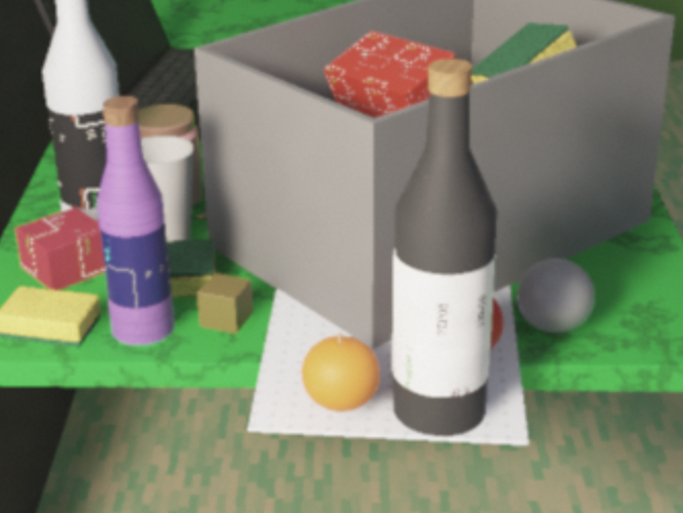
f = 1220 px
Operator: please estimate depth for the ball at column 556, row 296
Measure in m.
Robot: about 1.10 metres
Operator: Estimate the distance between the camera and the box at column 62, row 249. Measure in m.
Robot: about 1.20 metres
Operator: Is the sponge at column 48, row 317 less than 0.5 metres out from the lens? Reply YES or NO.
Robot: NO
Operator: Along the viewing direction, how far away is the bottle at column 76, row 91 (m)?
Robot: about 1.22 metres
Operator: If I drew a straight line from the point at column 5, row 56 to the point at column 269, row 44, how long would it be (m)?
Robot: about 0.88 metres
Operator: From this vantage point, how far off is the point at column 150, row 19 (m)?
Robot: about 1.77 metres
